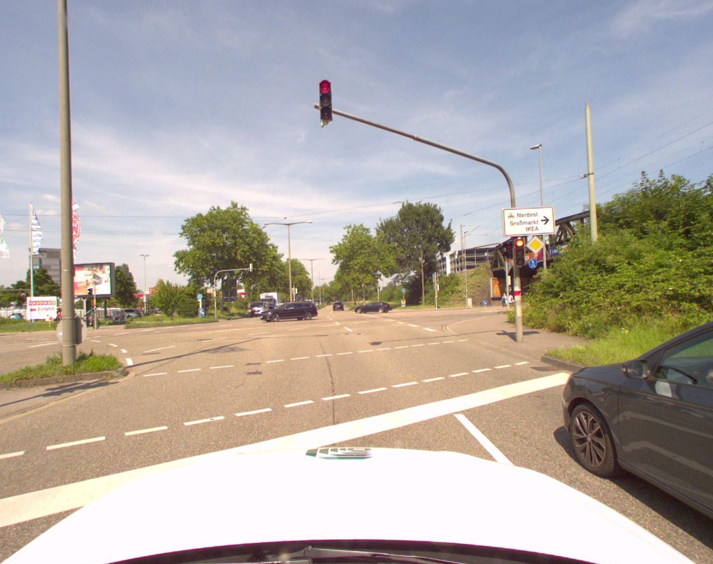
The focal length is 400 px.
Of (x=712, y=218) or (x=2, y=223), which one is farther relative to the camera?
(x=2, y=223)

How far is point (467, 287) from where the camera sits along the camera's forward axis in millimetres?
55738

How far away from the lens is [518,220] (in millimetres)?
12562

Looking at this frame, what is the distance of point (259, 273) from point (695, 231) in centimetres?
5160

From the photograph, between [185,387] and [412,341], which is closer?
[185,387]

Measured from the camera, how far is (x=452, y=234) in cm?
6899

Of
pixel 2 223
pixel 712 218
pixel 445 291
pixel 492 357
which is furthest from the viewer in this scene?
pixel 445 291

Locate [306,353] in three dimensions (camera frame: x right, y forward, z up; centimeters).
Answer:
(-145, 1105, -199)

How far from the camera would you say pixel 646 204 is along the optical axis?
19.3 m

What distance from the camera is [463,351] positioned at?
1084 centimetres

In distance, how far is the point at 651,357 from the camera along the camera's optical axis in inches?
118

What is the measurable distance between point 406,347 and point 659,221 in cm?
1491

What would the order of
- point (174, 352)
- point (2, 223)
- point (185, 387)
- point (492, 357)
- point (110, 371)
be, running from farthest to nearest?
point (2, 223), point (174, 352), point (492, 357), point (110, 371), point (185, 387)

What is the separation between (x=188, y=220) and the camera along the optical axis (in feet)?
151

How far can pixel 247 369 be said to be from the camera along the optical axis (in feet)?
28.0

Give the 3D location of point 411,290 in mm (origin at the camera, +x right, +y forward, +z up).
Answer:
(9350, 71245, -1551)

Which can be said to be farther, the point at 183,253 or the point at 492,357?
the point at 183,253

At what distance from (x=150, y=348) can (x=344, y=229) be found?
49.3 meters

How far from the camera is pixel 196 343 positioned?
47.7 feet

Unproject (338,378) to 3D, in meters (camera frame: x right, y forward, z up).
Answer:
(-0.37, 7.45, -1.80)

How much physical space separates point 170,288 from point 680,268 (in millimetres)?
51791

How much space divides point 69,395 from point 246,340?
891 centimetres

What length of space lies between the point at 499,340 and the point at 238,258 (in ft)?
125
